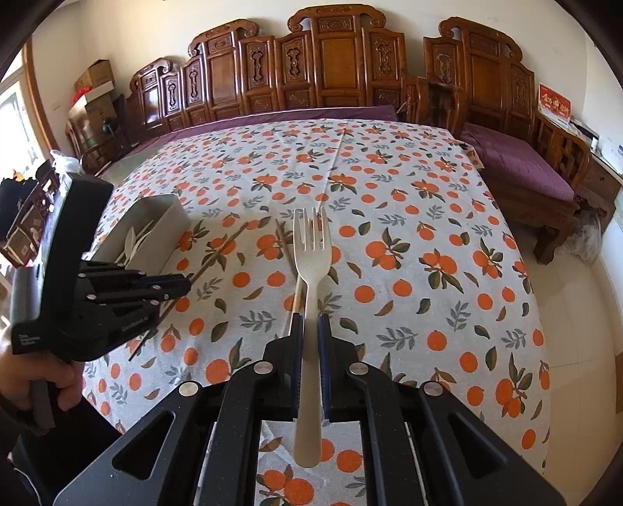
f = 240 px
Question: camera to the spot at pixel (162, 95) distance pls
Reply in plain English.
Answer: The scene depth at the spot at pixel (162, 95) is 118.6 centimetres.

Question: Which one is more distant from the lens: the spot at pixel (298, 333) or the spot at pixel (134, 419)? Reply in plain English.
Answer: Between the spot at pixel (298, 333) and the spot at pixel (134, 419), the one lying at greater depth is the spot at pixel (134, 419).

Question: How far is the spot at pixel (451, 337) from me, looking through this camera? Reply in plain English.
Answer: The spot at pixel (451, 337) sits 19.4 centimetres from the camera.

Question: Which object has the greater depth, the spot at pixel (454, 317) or the spot at pixel (260, 247)? Reply in plain English.
Answer: Between the spot at pixel (260, 247) and the spot at pixel (454, 317), the one that lies farther from the camera is the spot at pixel (260, 247).

Question: i need the depth for the spot at pixel (305, 207)
Reply in plain English.
Answer: The photo places the spot at pixel (305, 207) at a depth of 34.0 centimetres.

Question: distance the spot at pixel (454, 317) and the spot at pixel (298, 333)
Reply in plain English.
Answer: The vector from the spot at pixel (454, 317) to the spot at pixel (298, 333) has a length of 18.3 centimetres.

